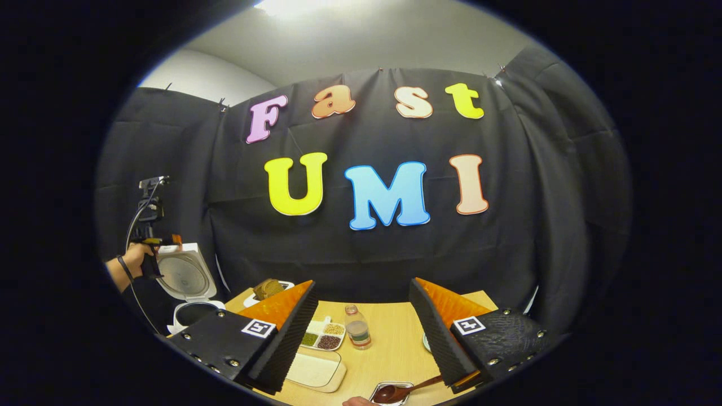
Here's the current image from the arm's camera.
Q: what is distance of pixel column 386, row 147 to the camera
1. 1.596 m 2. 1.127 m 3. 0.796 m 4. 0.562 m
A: 3. 0.796 m
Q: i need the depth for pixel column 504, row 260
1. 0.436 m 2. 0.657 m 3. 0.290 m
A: 2. 0.657 m
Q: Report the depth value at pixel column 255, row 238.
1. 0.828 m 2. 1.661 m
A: 1. 0.828 m
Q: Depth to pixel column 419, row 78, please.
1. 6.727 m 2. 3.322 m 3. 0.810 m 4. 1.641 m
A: 3. 0.810 m
